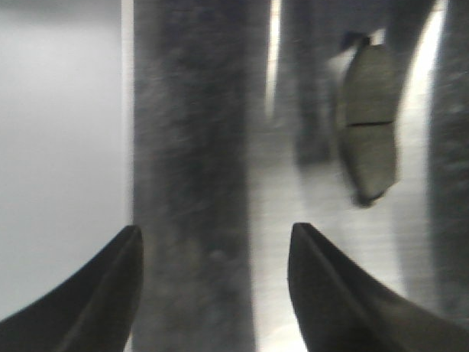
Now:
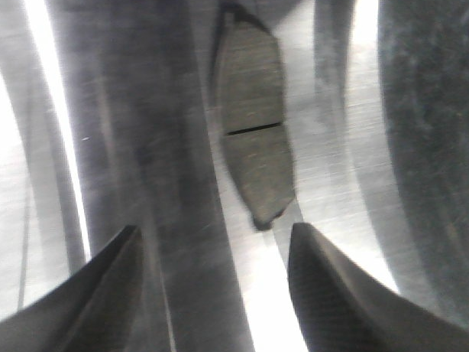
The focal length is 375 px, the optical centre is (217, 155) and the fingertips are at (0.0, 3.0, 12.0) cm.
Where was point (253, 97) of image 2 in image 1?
[373, 100]
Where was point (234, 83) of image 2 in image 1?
[360, 88]
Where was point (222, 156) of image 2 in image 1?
[336, 145]
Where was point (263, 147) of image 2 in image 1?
[378, 138]
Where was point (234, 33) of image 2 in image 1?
[362, 52]
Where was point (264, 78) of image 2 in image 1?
[383, 86]
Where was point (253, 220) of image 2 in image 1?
[358, 196]
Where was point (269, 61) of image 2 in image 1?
[388, 74]
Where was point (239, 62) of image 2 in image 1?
[365, 73]
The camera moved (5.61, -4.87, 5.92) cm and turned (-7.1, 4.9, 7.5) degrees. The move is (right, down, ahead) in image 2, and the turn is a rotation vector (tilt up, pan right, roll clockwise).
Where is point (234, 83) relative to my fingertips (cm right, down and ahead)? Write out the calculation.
Match in image 1: (360, 88)
Lens distortion: small
With the camera's turn undone = (360, 88) rotated by (7.1, -4.9, -7.5) degrees = (315, 25)
Disparity in x = 315 - 234 = 81 px
Pixels from centre = 315 - 217 = 98 px
Depth = (focal length * move right - pixels from centre * move ahead) / disparity = (375 * 5.61 - 98 * 5.92) / 81 = (2103.75 - 580.16) / 81 = 1523.59 / 81 = 18.8 cm
Right of the camera = (x - centre x) * depth / focal length = (234 - 217) * 18.8 / 375 = 0.9 cm
Down from the camera = (y - centre y) * depth / focal length = (83 - 155) * 18.8 / 375 = -3.6 cm
From the fingertips = (right, down, depth) - fingertips = (0.9, -3.6, 18.8) - (0.0, 3.0, 12.0) = (0.9, -6.6, 6.8) cm
Between the fingers? no
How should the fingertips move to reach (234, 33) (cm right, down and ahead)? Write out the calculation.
Match in image 1: (362, 52)
Lens distortion: small
With the camera's turn undone = (362, 52) rotated by (7.1, -4.9, -7.5) degrees = (314, -13)
Disparity in x = 314 - 234 = 80 px
Pixels from centre = 314 - 217 = 97 px
Depth = (focal length * move right - pixels from centre * move ahead) / disparity = (375 * 5.61 - 97 * 5.92) / 80 = (2103.75 - 574.24) / 80 = 1529.51 / 80 = 19.1 cm
Right of the camera = (x - centre x) * depth / focal length = (234 - 217) * 19.1 / 375 = 0.9 cm
Down from the camera = (y - centre y) * depth / focal length = (33 - 155) * 19.1 / 375 = -6.2 cm
From the fingertips = (right, down, depth) - fingertips = (0.9, -6.2, 19.1) - (0.0, 3.0, 12.0) = (0.9, -9.2, 7.1) cm
Between the fingers? no
